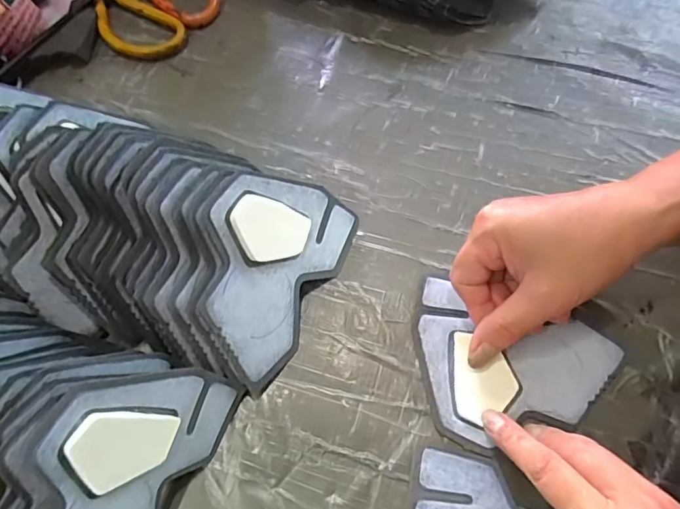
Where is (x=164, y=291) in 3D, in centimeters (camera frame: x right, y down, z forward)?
(-9.6, 2.0, 27.4)

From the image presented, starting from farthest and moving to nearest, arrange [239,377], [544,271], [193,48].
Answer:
[193,48]
[239,377]
[544,271]

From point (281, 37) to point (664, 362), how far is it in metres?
0.366

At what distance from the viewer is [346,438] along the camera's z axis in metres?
0.294

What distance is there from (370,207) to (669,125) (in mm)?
239

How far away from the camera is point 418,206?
0.355 meters

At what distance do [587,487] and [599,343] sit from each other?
10.6 cm

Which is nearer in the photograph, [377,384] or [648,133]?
[377,384]

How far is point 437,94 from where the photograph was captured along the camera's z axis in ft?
1.296

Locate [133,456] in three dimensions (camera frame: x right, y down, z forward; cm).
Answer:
(-10.1, 9.9, 24.5)

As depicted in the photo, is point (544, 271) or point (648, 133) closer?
point (544, 271)

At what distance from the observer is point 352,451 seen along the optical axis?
291 millimetres

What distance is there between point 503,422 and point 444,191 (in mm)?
161

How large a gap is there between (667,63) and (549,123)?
0.119 metres

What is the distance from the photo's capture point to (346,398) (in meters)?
0.303

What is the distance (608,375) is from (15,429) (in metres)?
0.312

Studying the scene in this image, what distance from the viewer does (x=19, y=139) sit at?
11.19 inches

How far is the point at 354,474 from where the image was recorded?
0.286 meters

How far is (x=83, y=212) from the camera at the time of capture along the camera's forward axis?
0.292 metres

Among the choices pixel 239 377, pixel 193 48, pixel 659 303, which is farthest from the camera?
pixel 193 48

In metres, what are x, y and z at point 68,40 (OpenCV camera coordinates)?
(-0.217, -0.171, 0.400)

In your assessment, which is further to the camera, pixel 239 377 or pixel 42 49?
pixel 42 49

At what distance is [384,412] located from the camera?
0.300m
